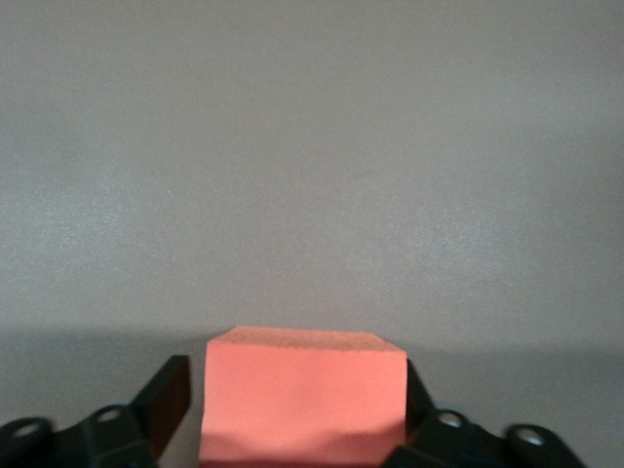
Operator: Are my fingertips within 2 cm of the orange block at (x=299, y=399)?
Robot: no
